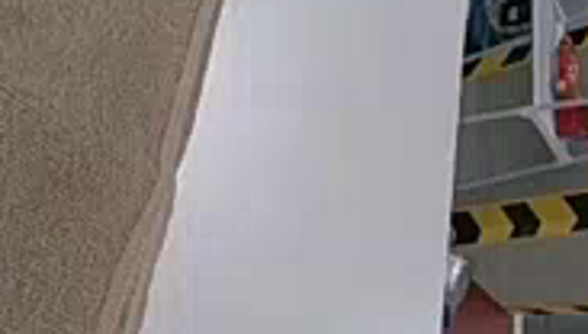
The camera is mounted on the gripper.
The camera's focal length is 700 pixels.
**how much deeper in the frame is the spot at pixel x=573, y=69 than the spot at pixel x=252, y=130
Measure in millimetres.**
around 1858 mm

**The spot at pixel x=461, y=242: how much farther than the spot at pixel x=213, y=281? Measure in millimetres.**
around 2131 mm

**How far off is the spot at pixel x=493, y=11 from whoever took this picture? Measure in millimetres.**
around 2794 mm

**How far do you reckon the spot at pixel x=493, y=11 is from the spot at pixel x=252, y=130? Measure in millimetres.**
around 2632 mm

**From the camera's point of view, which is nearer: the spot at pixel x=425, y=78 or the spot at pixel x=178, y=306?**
the spot at pixel x=178, y=306

